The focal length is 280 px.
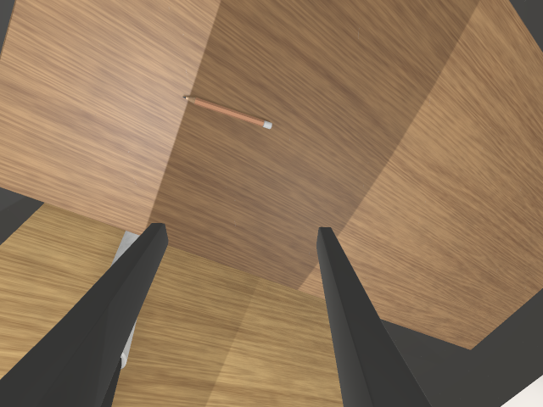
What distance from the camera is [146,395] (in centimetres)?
51.3

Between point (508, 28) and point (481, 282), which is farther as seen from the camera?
point (481, 282)

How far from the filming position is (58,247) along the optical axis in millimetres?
669

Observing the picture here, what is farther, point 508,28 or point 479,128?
point 479,128

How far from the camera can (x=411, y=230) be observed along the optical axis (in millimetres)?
552

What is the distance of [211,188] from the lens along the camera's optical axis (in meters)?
0.42

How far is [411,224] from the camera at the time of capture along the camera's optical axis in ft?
1.79

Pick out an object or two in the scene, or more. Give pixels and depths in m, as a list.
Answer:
- pencil [229,112]: 0.365 m

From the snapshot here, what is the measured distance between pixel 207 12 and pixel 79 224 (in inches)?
27.41

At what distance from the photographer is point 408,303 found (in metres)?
0.66

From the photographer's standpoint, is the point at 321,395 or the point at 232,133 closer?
the point at 232,133

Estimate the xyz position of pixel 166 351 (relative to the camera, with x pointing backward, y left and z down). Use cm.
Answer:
(-60.5, 22.7, 32.1)

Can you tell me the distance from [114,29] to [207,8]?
4.10 inches

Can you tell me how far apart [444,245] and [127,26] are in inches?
26.10

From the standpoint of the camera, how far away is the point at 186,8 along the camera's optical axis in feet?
1.02

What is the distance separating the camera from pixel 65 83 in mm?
319

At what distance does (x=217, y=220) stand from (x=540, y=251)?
787 millimetres

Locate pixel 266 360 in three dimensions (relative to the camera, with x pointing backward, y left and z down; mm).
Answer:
(-741, 12, 417)
